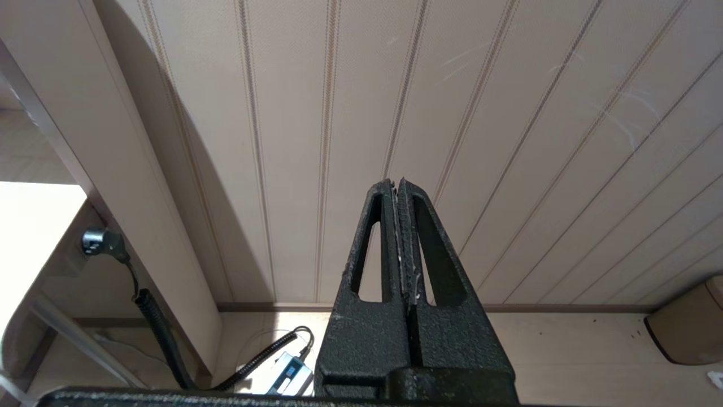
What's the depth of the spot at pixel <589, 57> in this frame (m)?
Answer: Approx. 0.533 m.
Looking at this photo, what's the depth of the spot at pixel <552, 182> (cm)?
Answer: Approx. 72.6 cm.
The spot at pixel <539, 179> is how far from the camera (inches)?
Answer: Approx. 28.3 in.
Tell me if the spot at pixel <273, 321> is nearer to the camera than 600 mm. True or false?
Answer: False.
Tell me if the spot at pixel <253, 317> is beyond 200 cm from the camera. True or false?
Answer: False.
